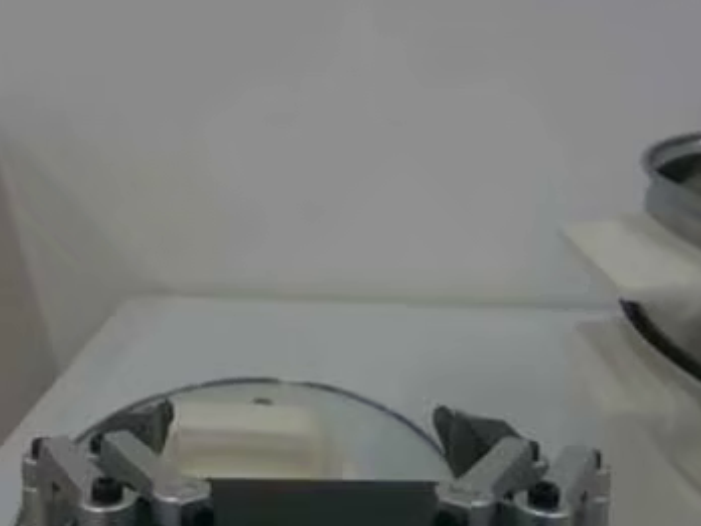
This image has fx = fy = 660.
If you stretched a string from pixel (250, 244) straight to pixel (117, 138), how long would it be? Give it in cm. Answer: 17.1 centimetres
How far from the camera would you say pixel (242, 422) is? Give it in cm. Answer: 37.9 centimetres
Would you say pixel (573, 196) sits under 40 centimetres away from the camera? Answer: no
